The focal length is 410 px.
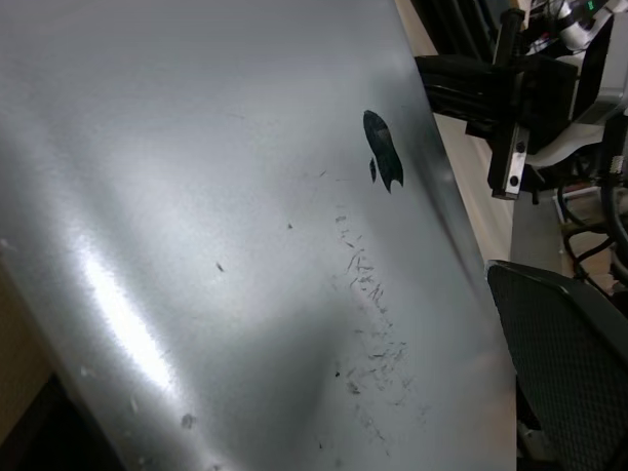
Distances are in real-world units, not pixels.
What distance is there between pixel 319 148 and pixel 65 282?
73 millimetres

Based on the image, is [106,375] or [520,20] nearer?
[106,375]

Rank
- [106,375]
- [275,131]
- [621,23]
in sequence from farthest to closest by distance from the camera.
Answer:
[621,23]
[275,131]
[106,375]

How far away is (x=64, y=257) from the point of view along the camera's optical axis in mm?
63

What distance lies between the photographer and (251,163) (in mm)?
89

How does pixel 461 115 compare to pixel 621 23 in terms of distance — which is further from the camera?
pixel 461 115

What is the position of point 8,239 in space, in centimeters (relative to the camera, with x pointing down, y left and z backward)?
(0.1, 4.5, -5.8)

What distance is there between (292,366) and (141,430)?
3.2cm

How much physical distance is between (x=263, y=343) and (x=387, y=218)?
0.07m

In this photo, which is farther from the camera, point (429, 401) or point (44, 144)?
point (429, 401)

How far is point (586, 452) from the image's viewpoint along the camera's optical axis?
2.58 inches

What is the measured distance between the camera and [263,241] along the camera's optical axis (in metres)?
0.09

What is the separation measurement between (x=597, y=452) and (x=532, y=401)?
0.02 m

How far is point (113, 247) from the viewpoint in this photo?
0.219 feet

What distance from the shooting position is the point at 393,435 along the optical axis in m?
0.11

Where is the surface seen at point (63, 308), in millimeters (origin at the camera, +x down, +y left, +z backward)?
(11, 39, -61)

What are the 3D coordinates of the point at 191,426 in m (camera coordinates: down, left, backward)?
(0.032, 0.021, -0.068)

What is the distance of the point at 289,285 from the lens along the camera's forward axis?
0.09 meters

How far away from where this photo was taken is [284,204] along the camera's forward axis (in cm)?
9.5

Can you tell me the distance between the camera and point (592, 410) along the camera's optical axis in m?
0.07

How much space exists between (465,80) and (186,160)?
196 millimetres

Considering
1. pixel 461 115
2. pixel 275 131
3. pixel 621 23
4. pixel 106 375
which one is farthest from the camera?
pixel 461 115
